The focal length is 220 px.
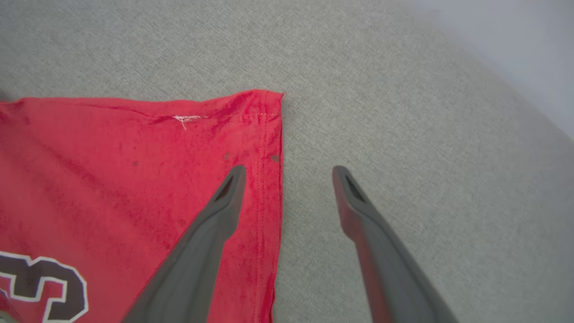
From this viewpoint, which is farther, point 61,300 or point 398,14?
point 398,14

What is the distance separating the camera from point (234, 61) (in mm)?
193

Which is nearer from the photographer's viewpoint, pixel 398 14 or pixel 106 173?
pixel 106 173

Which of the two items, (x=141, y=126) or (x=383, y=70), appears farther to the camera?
(x=383, y=70)

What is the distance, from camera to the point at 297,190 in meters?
0.184

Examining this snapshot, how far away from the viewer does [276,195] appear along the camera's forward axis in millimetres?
179

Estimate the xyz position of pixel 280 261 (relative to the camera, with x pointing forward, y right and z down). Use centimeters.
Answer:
(17.6, -0.3, 8.3)

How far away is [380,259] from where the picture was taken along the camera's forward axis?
0.065 meters

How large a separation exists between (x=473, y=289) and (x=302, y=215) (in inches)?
6.99

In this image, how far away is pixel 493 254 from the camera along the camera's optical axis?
0.657ft

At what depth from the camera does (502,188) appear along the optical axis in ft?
0.696

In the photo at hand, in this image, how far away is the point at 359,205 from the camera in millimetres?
82

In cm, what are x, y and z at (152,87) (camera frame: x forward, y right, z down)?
(18.2, -11.2, -6.1)

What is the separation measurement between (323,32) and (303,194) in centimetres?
15.7

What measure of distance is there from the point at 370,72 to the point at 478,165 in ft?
0.468

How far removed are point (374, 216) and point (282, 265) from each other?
0.406ft

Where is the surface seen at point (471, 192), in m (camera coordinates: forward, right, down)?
(0.205, 0.180, 0.032)

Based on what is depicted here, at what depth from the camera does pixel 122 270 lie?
16.1 cm

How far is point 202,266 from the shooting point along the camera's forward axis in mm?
63

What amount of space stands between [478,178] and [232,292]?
0.821ft

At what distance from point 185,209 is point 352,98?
0.173 m
